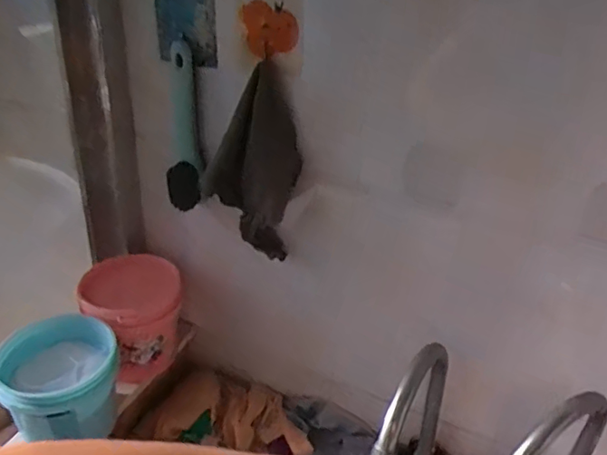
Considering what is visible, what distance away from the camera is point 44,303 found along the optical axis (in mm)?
1147

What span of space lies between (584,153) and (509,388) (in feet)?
0.89

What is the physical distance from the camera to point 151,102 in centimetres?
69.2

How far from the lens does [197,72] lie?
0.60m

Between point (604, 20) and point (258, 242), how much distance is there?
1.319ft

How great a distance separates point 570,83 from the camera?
0.48m

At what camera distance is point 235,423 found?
2.330ft

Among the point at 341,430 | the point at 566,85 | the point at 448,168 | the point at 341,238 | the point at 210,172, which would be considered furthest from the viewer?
the point at 341,430

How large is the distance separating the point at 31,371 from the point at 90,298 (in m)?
0.11

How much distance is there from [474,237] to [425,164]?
94mm

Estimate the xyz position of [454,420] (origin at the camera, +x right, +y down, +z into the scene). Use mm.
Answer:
(177, 225, 631)

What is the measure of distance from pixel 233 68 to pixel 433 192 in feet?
0.82

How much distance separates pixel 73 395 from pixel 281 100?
37.0cm

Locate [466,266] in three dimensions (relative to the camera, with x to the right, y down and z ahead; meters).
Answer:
(0.172, 0.041, 0.572)

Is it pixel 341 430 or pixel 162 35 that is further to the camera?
pixel 341 430

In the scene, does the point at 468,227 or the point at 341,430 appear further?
the point at 341,430

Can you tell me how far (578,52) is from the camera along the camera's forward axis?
0.47 metres

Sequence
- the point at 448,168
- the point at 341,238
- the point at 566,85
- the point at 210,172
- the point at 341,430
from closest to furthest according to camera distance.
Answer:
the point at 566,85
the point at 448,168
the point at 210,172
the point at 341,238
the point at 341,430

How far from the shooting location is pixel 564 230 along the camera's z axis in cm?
53.7

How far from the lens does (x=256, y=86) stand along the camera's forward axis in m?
0.56

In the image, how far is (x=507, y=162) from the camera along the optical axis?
521 mm

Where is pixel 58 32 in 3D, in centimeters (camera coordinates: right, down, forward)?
(-29.3, -23.4, 64.6)

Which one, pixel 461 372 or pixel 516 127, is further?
pixel 461 372
